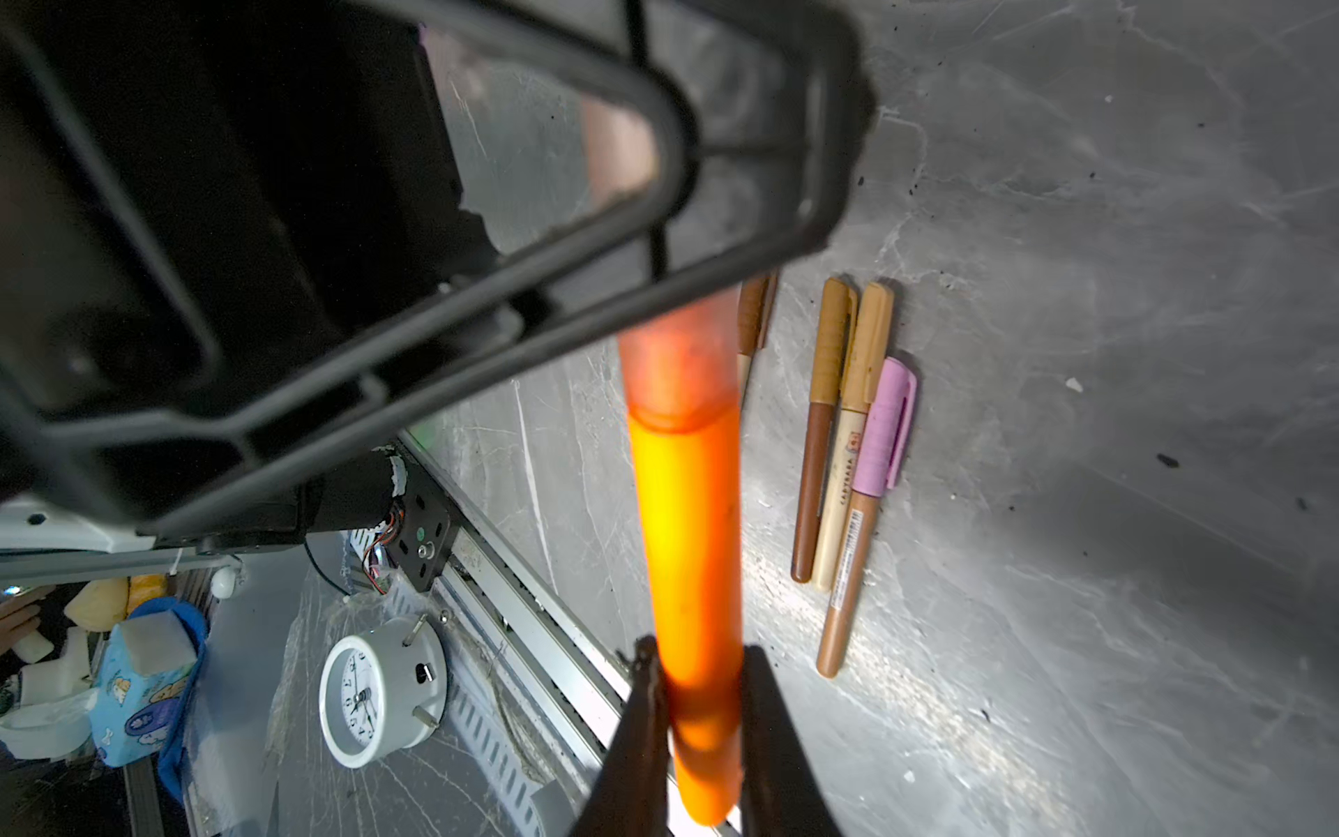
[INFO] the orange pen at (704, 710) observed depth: 3.1 inches
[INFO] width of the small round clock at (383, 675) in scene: 3.9 inches
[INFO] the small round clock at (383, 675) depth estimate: 12.8 inches
